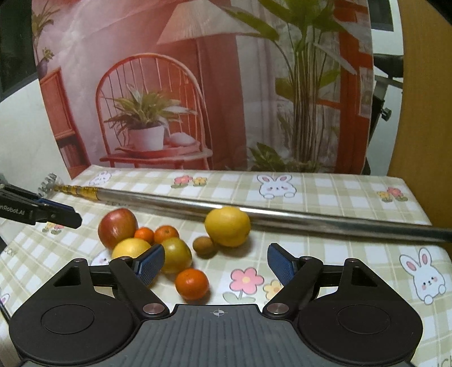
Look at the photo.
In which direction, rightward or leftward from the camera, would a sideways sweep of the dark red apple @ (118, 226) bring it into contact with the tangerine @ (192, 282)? rightward
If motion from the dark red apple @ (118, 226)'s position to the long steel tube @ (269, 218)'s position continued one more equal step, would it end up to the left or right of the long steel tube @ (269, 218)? right
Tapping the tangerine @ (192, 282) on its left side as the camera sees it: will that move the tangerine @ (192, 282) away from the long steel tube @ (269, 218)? no
